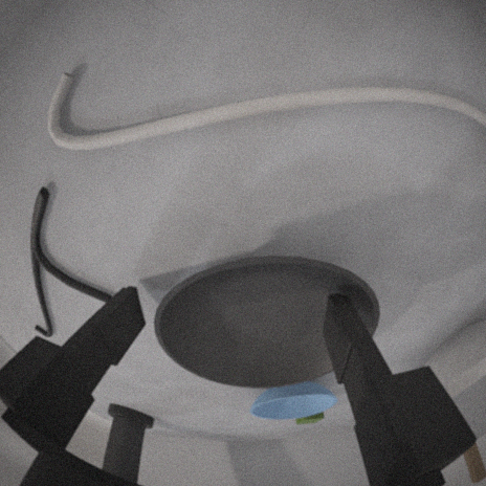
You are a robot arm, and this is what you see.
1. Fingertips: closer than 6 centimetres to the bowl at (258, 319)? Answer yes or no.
yes
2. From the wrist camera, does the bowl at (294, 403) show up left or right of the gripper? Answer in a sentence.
With respect to the fingers, the bowl at (294, 403) is located on the right.
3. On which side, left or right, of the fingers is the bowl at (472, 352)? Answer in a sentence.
Aligning the TCP with the bowl at (472, 352) requires a shift to the right.
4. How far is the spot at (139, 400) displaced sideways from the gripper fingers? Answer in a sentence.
The lateral shift required before the jaws line up with the spot at (139, 400) is 16.1 centimetres left.
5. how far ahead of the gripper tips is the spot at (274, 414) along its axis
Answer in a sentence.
Along the gripper's pointing direction, the spot at (274, 414) lies ahead of the fingertips by 4.5 centimetres.
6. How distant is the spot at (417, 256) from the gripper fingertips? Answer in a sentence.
The spot at (417, 256) lies roughly 11.8 centimetres from the fingertips.
